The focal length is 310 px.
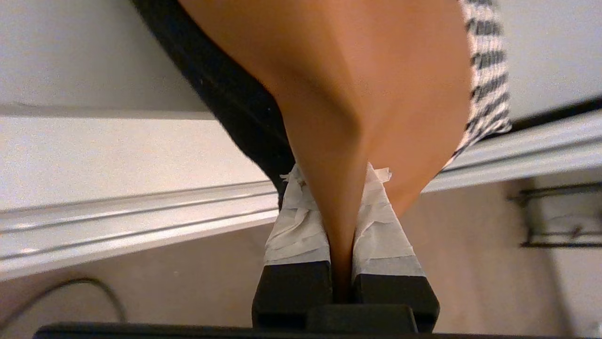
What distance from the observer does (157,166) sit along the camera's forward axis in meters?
0.659

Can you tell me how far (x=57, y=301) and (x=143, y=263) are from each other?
149 mm

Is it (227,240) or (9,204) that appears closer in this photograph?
(9,204)

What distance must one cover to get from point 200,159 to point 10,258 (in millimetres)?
368

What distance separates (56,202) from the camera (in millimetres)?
542

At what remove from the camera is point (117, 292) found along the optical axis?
604 mm

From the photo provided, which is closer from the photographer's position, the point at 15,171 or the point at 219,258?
the point at 15,171

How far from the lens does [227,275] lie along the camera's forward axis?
29.23 inches

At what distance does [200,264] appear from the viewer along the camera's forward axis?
71.2 cm

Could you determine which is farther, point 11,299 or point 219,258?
point 219,258

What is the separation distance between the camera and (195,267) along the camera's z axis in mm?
704

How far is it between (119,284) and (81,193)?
0.195 m

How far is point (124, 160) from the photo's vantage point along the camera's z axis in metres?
0.624

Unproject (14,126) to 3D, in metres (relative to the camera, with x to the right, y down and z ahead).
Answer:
(-0.506, -0.081, 0.532)

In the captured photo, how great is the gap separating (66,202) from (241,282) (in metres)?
0.411

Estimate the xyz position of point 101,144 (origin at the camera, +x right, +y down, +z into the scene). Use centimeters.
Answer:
(-40.0, -5.7, 60.4)

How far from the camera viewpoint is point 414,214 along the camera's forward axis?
4.499 feet

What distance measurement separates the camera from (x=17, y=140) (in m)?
0.529

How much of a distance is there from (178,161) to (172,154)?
22mm

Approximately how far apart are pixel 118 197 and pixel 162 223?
3.85 inches

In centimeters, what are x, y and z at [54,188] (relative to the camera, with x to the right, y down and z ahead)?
(-44.7, 2.7, 54.5)
